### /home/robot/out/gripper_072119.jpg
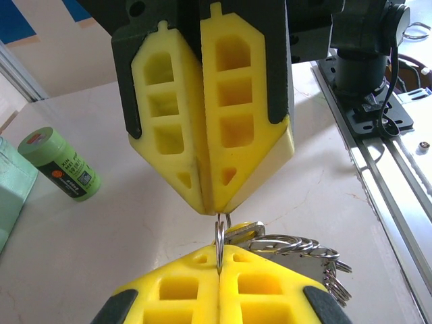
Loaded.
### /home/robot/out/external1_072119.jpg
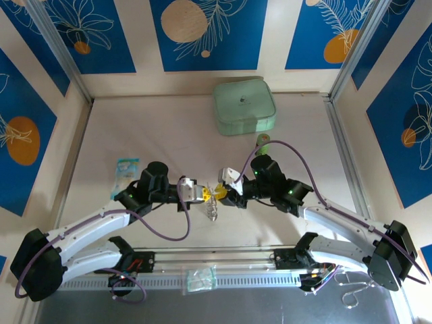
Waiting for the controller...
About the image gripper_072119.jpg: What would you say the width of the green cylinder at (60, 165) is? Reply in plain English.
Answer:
The green cylinder at (60, 165) is roughly 50 millimetres across.
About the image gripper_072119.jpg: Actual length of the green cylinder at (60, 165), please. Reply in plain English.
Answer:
The span of the green cylinder at (60, 165) along its longest direction is 117 millimetres.
